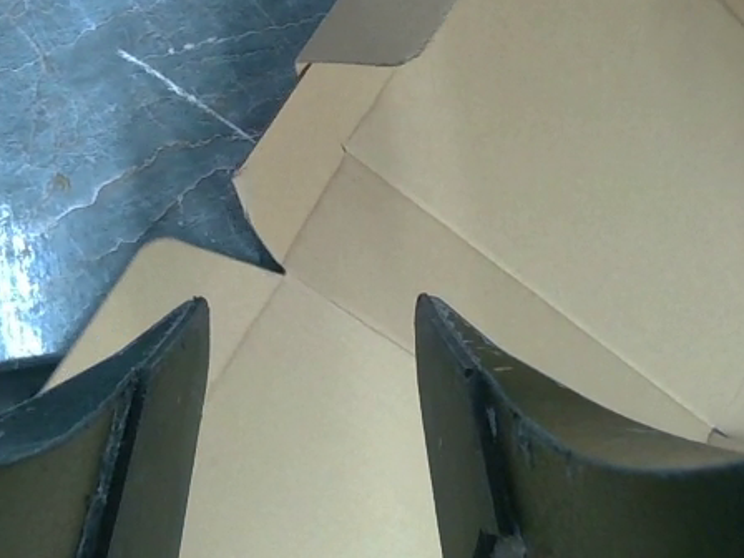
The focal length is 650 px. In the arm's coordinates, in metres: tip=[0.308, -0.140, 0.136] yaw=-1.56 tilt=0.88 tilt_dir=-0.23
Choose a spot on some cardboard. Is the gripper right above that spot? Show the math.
Cardboard: at (550, 130)
Where the gripper would land: (232, 268)
Offset right in the picture ≈ 0.149 m
Offset up in the picture ≈ 0.060 m
Picture right, in the arm's axes = (cos(yaw), sin(yaw)) = (cos(-1.56), sin(-1.56)) = (0.011, -1.000)
Picture up, in the arm's axes = (-sin(yaw), cos(yaw)) = (1.000, 0.011)
Move = offset right × picture right + offset up × picture up = 0.149 × (0.011, -1.000) + 0.060 × (1.000, 0.011) = (0.062, -0.148) m
Goal = tip + move = (0.308, -0.140) + (0.062, -0.148) = (0.370, -0.288) m
Distance to move = √(0.062² + (-0.148)²) = 0.160 m
Lined up (within 0.02 m)? 0.160 ≥ 0.02, so no
